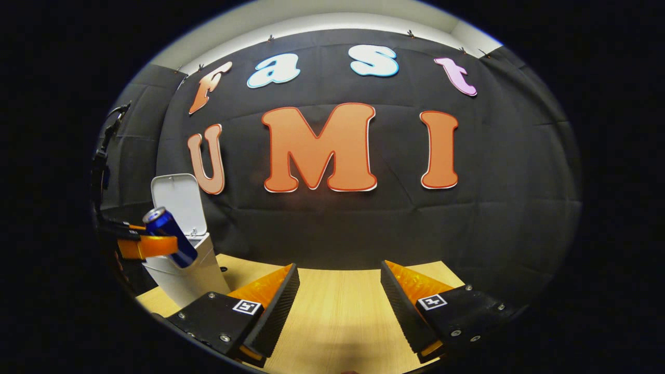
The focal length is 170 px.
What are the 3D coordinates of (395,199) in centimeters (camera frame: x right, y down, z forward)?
(19.2, 3.0, 49.2)

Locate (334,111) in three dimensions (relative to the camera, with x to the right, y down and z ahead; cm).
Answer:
(0.4, -27.1, 44.7)

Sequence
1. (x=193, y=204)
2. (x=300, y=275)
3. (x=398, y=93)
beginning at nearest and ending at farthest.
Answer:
(x=193, y=204), (x=398, y=93), (x=300, y=275)

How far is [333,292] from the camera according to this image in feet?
1.460

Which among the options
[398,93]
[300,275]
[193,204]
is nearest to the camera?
[193,204]

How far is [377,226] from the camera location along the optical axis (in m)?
0.516

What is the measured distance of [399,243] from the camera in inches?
20.81

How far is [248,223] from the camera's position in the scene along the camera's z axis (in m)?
0.552

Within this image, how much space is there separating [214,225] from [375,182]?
674 mm

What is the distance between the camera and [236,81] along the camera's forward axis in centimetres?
46.5

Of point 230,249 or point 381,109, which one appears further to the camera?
point 230,249

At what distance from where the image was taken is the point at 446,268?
0.485 metres

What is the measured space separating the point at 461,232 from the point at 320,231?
0.556m

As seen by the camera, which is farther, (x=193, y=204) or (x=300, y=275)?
(x=300, y=275)

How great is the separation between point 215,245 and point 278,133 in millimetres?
636

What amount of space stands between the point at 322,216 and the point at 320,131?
0.971 ft

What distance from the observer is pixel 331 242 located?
542mm

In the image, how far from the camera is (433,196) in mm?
481

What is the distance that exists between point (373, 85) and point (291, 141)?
0.338 metres

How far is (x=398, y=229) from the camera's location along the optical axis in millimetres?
515

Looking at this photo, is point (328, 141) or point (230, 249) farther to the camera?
point (230, 249)

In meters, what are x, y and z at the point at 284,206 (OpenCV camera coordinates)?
(-0.158, 0.057, 0.522)

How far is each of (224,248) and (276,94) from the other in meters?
0.754
